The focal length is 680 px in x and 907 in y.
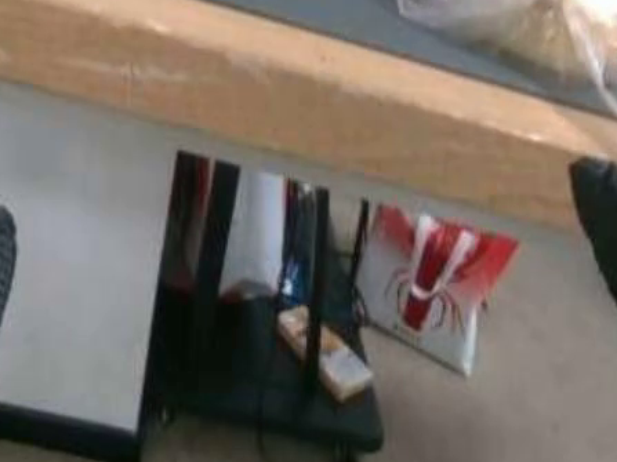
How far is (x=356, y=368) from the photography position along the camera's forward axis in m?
1.25

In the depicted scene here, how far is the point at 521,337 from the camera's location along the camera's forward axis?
67.41 inches

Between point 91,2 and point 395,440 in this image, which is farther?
point 395,440

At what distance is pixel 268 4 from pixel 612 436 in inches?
59.39

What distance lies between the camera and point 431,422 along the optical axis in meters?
1.37

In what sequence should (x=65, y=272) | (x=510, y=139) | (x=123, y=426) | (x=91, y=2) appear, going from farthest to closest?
(x=123, y=426) > (x=65, y=272) > (x=510, y=139) > (x=91, y=2)

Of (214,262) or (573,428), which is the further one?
(573,428)

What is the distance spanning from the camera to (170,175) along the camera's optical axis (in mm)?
883

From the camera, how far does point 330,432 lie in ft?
3.74

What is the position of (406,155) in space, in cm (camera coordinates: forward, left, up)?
(19.6, -2.7, 1.6)

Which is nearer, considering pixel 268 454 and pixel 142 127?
pixel 142 127

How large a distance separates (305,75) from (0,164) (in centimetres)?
77.5

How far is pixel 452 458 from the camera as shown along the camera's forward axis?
51.41 inches

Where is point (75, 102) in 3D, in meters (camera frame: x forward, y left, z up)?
(0.181, 0.065, 0.027)

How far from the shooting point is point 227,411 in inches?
43.33

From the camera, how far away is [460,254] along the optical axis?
1.42 m

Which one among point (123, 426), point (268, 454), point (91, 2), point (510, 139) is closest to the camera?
point (91, 2)

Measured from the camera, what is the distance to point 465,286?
1440mm

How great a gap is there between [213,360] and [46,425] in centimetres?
28.9

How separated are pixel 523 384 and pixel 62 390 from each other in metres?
1.02

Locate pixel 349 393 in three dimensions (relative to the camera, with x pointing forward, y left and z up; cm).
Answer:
(119.6, -6.7, -20.9)

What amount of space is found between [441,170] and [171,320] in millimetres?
1054

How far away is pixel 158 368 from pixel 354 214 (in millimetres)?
806
